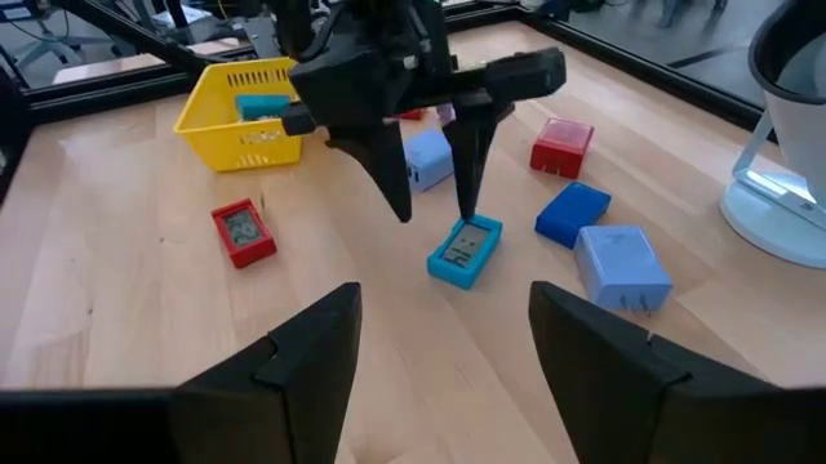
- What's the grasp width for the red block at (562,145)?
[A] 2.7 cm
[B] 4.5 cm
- B
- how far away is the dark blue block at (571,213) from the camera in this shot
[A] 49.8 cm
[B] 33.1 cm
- B
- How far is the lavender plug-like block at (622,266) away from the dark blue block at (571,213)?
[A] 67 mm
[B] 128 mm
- A
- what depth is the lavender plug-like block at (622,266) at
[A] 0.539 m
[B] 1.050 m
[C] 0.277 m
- C
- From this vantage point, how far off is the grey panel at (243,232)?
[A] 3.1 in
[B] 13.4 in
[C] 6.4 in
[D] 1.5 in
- B
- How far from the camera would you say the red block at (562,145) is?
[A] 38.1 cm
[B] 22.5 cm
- A
